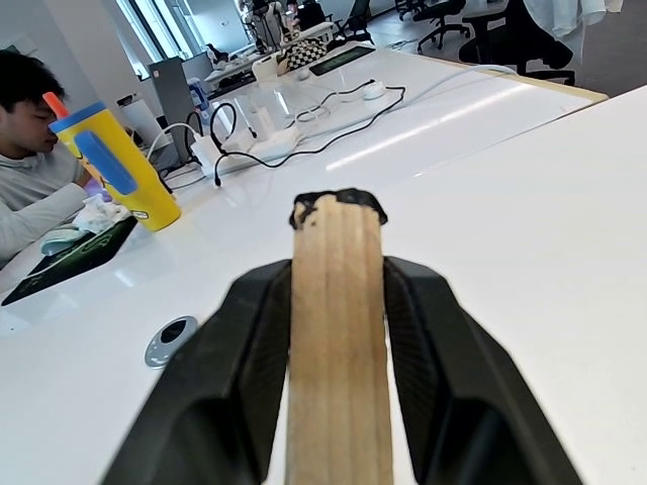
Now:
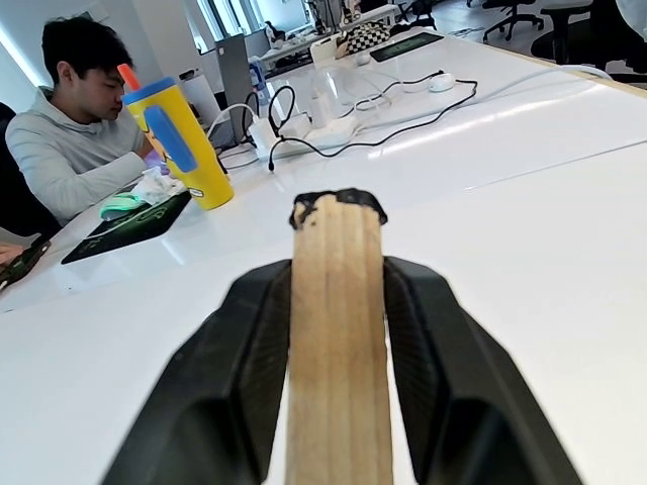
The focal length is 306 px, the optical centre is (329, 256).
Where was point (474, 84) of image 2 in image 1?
[402, 89]
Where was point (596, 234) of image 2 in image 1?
[505, 208]
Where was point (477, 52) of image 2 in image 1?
[404, 60]
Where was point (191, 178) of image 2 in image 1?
[133, 200]
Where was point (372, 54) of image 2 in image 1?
[311, 68]
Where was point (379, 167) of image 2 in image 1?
[321, 172]
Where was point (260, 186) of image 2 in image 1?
[208, 202]
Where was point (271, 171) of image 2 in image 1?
[218, 186]
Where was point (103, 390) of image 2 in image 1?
[53, 424]
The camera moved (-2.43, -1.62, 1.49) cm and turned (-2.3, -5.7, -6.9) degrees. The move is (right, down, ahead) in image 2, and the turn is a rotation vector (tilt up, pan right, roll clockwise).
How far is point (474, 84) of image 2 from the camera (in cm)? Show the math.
Match in image 1: (402, 89)
Lens distortion: small
With the camera's turn undone = (402, 89) rotated by (2.3, 5.7, 6.9) degrees = (459, 79)
Disparity in x = 459 - 474 = -15 px
Pixels from centre = 459 - 329 = 130 px
Depth = (focal length · move right - pixels from centre · move ahead) / disparity = (306 · (-2.43) - 130 · 1.49) / (-15) = (-743.58 - 193.7) / (-15) = -937.28 / (-15) = 62.5 cm
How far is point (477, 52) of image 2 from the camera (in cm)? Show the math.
Match in image 1: (404, 60)
Lens distortion: small
With the camera's turn undone = (404, 60) rotated by (2.3, 5.7, 6.9) degrees = (465, 48)
Disparity in x = 465 - 477 = -12 px
Pixels from centre = 465 - 329 = 136 px
Depth = (focal length · move right - pixels from centre · move ahead) / disparity = (306 · (-2.43) - 136 · 1.49) / (-12) = (-743.58 - 202.64) / (-12) = -946.22 / (-12) = 78.9 cm
